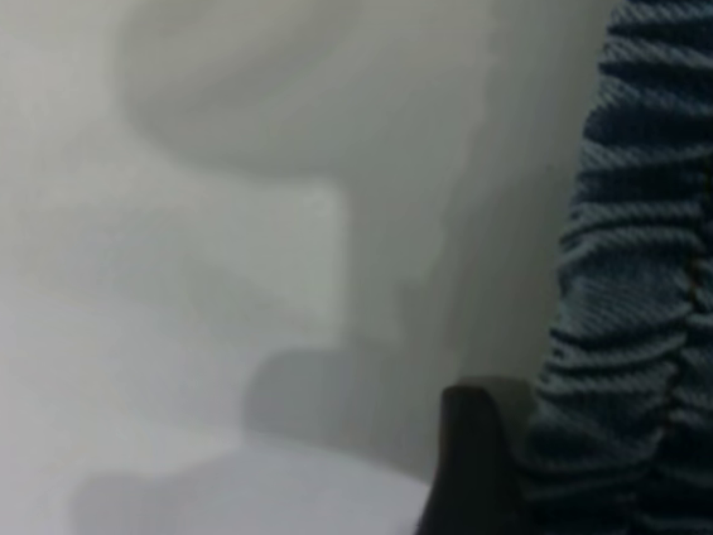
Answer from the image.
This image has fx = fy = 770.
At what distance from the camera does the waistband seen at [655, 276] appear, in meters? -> roughly 0.103 m
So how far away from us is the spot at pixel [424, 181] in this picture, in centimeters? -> roughly 11.4 cm
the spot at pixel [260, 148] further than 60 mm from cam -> yes
